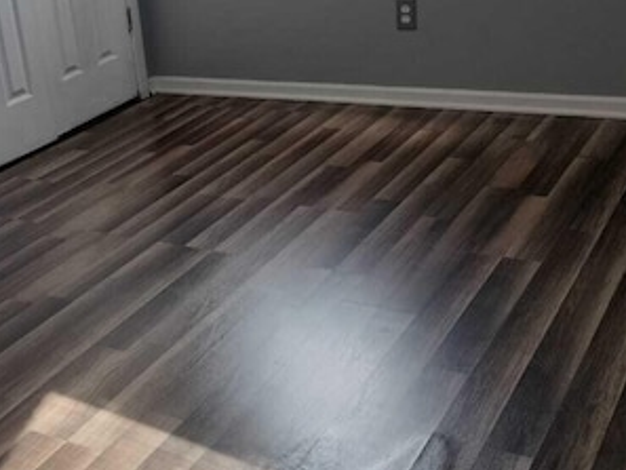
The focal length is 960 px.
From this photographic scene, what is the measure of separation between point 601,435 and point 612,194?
116cm

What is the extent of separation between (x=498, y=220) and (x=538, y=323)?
0.57 meters

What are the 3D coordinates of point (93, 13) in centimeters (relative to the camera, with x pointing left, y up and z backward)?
(92, 93, -390)

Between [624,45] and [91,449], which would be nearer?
[91,449]

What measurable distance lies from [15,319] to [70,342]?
228 mm

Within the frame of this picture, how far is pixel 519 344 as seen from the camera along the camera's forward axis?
2.16 meters

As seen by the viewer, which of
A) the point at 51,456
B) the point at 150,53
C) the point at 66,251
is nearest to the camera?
the point at 51,456

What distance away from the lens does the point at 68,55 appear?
3.78 meters

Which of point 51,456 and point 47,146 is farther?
point 47,146

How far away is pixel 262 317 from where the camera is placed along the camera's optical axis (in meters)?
2.35

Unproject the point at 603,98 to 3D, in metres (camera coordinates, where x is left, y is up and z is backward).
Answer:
(-1.00, 0.48, -3.48)

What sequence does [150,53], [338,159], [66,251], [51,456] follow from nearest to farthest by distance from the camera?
[51,456]
[66,251]
[338,159]
[150,53]

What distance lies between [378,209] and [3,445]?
1362 mm

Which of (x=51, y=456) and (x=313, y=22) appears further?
(x=313, y=22)

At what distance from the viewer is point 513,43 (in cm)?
355

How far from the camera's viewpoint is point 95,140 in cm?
377

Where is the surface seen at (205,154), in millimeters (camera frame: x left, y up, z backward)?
(396, 295, -3489)

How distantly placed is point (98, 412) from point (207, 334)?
14.4 inches

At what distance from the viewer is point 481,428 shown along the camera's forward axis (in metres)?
1.90

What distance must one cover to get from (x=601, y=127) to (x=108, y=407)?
2097mm

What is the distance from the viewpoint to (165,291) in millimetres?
2505

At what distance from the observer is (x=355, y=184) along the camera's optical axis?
10.2ft

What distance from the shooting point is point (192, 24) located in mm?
4113
